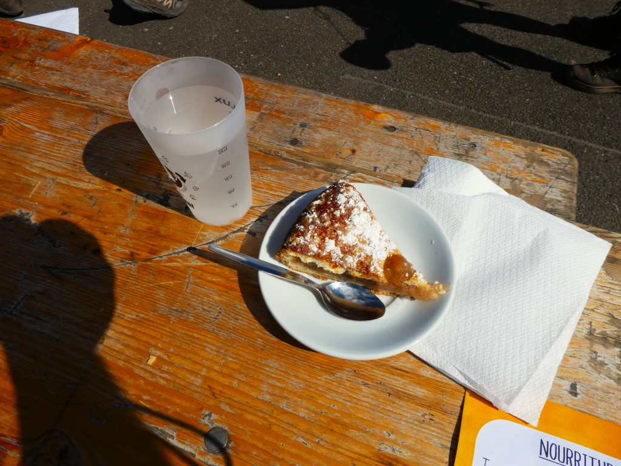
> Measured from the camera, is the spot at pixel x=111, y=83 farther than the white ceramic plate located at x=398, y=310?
yes
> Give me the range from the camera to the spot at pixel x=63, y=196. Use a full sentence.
The camera is separated from the spot at pixel x=63, y=196 by 38.5 centimetres.
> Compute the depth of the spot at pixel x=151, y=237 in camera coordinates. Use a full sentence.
The camera is separated from the spot at pixel x=151, y=237 by 36.5 centimetres.
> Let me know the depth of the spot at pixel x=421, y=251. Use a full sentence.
The camera depth at the spot at pixel x=421, y=251 is 33.7 centimetres.
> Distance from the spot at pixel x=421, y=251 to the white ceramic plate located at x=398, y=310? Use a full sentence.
The direct distance between the white ceramic plate located at x=398, y=310 and the spot at pixel x=421, y=251 works out to 5.1 centimetres.
